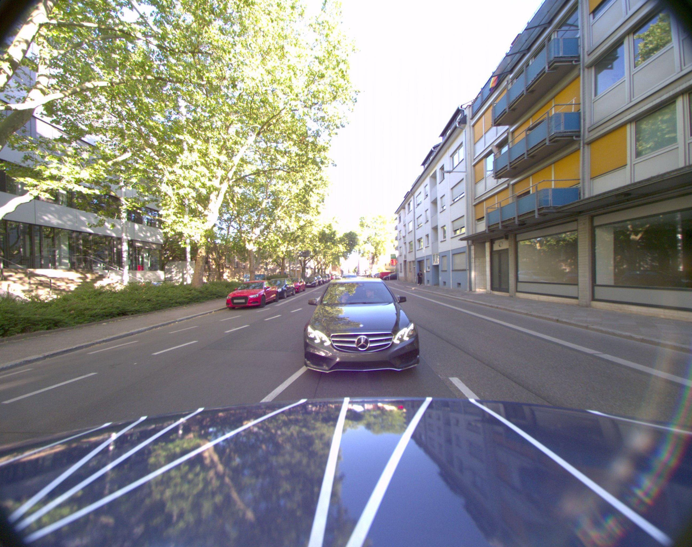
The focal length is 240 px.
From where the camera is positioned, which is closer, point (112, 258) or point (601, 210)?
point (601, 210)

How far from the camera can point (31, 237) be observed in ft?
56.8

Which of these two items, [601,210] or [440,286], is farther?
[440,286]

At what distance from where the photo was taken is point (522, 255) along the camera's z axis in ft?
41.9

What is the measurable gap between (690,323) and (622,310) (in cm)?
160

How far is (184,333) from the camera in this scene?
785cm

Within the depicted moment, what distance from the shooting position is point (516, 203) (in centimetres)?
1044

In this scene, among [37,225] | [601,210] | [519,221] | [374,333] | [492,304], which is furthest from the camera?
[37,225]

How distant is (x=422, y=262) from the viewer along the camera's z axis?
3089 cm

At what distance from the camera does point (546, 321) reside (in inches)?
312

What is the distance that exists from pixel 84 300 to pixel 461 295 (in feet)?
61.9

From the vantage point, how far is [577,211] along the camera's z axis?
836 centimetres

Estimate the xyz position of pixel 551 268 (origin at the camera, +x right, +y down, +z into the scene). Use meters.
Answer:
(10.73, -0.41, 12.76)

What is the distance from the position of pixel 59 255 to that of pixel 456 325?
28477mm

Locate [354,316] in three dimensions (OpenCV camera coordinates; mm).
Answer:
(135, 702, 4263)

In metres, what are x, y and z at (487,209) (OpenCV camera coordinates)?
(8.86, -4.24, 15.42)

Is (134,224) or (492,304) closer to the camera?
(492,304)

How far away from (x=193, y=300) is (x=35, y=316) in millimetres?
6306

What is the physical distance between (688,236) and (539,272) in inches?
406

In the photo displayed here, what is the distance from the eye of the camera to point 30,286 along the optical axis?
11.4 m

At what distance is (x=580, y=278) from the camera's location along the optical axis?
30.0 ft

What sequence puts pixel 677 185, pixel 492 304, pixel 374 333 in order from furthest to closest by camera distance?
1. pixel 492 304
2. pixel 677 185
3. pixel 374 333

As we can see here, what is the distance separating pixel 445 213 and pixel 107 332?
75.8 feet
